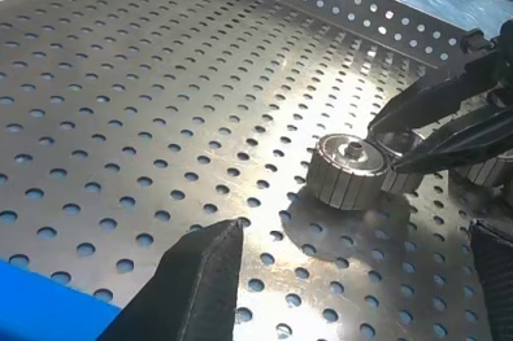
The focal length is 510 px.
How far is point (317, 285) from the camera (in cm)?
20.0
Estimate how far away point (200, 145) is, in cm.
24.5
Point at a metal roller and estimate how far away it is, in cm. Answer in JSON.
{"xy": [347, 169], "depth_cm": 23.0}
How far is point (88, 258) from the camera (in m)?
0.174
